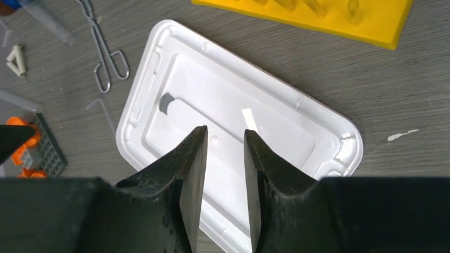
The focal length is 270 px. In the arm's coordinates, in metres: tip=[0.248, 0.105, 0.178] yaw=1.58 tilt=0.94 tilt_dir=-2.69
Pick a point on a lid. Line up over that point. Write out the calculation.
Lid: pixel (199, 87)
Where the gripper would land: (302, 111)
Offset right in the picture ~ -0.135 m
Offset up in the picture ~ 0.023 m
Picture right, in the arm's axes = (cos(yaw), sin(yaw)) = (cos(1.58), sin(1.58)) = (-0.009, 1.000)
Picture up, in the arm's axes = (-sin(yaw), cos(yaw)) = (-1.000, -0.009)
Move = offset right * picture right + offset up * picture up = -0.135 * (-0.009, 1.000) + 0.023 * (-1.000, -0.009) = (-0.022, -0.135) m
Target = tip + move = (0.248, 0.105) + (-0.022, -0.135) = (0.226, -0.030) m
Length of the move = sqrt((-0.022)**2 + (-0.135)**2) = 0.137 m
Lined up before the move (within 0.02 m)? 0.137 >= 0.02, so no
